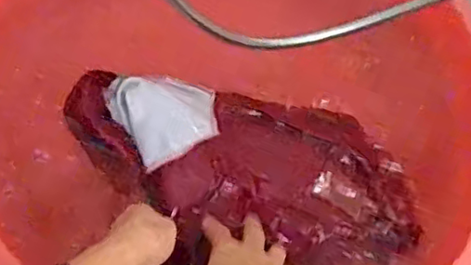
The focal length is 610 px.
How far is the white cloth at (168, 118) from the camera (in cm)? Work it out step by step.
Edges: (111, 118), (216, 118)
Physical size ≈ 11.0 cm
Apparent size = 216 - 111 = 105 px
Distance from the camera = focal length × physical size / apparent size = 610 × 11.0 / 105 = 63.9 cm
